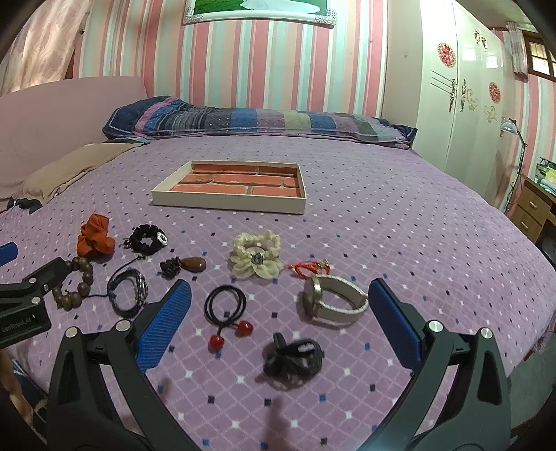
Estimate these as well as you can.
Q1. Farther one, the white-strap watch at 317,284 or the cream sheer scrunchie at 255,254?
A1. The cream sheer scrunchie, I'd say.

Q2. Can I get the width of the cream sheer scrunchie at 255,254?
A2. Looks like 6.8 centimetres.

